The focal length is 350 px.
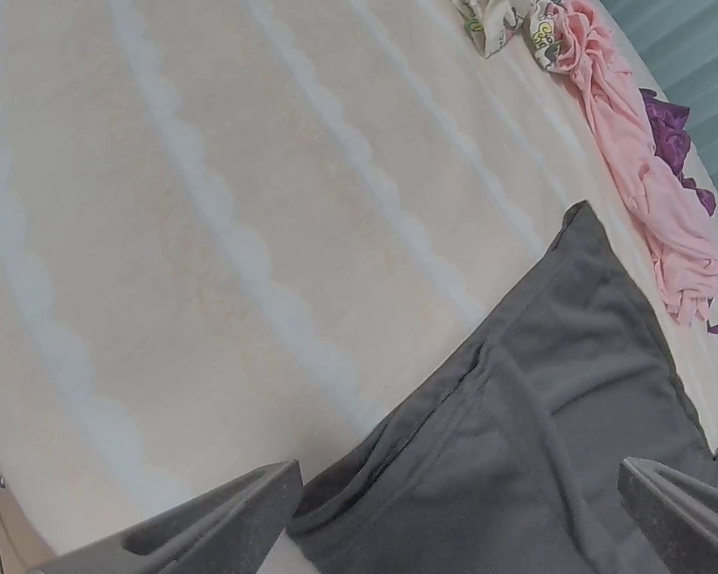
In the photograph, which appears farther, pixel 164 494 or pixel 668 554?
pixel 164 494

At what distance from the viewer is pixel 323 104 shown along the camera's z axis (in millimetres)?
180

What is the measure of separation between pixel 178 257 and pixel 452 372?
0.127 metres

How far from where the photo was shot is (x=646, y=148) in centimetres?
30.5

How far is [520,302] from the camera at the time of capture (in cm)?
18.8

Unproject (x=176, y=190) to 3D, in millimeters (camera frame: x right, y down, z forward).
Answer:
(-76, -39, 139)

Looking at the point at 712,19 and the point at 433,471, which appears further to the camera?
the point at 712,19

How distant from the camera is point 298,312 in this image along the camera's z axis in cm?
14.5

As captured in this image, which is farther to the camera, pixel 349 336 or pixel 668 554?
pixel 349 336

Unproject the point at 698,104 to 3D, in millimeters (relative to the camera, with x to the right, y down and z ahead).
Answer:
(1246, -750, 824)

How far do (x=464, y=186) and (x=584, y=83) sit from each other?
278 millimetres

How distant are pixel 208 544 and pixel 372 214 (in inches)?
5.77

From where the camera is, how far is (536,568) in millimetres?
135

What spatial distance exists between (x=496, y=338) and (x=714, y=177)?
159.3cm

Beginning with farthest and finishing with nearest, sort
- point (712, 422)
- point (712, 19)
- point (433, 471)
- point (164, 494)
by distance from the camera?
point (712, 19) > point (712, 422) > point (433, 471) > point (164, 494)

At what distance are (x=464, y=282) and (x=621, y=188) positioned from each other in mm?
272

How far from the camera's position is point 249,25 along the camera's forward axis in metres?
0.176

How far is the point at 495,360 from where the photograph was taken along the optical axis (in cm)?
16.8

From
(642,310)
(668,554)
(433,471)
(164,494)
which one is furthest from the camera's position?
(642,310)

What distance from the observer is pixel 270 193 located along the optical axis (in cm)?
15.4

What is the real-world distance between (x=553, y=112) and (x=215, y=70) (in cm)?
29.6

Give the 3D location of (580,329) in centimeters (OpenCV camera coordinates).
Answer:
(14.6, 2.9, 19.9)

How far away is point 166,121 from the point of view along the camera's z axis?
144 mm
